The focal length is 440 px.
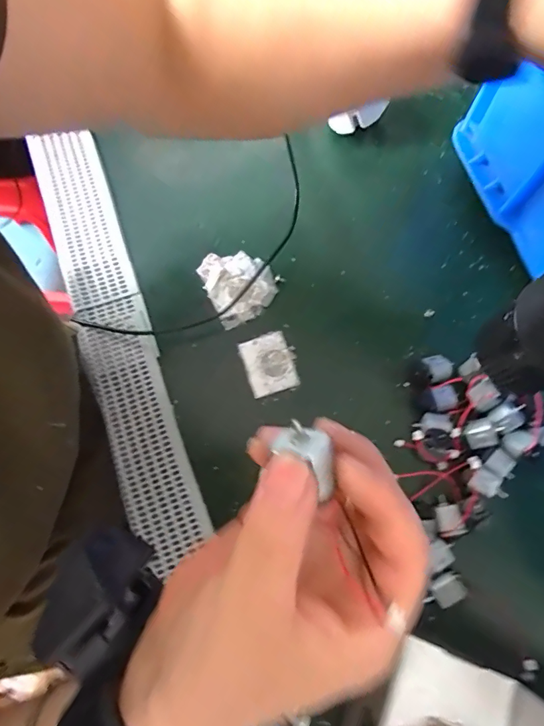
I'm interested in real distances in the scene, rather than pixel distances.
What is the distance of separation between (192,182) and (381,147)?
0.810 feet

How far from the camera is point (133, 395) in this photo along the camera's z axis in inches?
13.30

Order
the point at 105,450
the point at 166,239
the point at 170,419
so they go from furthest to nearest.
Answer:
the point at 166,239
the point at 105,450
the point at 170,419

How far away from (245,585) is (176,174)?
524mm

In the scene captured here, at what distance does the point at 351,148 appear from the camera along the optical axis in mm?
399

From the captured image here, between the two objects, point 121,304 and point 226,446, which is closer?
point 121,304

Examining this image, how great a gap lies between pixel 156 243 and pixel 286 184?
7.51 inches

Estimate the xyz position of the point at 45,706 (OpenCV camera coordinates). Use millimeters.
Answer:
(-96, 145, 186)

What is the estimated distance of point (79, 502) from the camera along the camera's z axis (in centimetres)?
35.1

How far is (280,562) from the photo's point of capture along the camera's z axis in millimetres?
127

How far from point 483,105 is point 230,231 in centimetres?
31.2

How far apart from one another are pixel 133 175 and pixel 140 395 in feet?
1.134

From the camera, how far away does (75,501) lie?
0.351m

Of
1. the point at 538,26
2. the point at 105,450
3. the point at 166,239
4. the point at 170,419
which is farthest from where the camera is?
the point at 166,239

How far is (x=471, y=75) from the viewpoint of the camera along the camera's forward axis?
21.4 cm

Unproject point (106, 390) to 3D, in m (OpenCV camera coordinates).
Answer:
(-0.127, 0.021, 0.337)

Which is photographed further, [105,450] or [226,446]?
[226,446]

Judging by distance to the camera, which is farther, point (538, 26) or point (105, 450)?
point (105, 450)

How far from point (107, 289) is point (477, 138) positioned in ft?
1.077

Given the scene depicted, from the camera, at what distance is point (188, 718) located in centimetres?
13.8

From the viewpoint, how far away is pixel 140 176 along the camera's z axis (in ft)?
1.816

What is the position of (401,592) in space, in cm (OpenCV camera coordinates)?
(3.9, 7.0, 13.4)

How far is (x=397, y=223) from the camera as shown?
15.11 inches
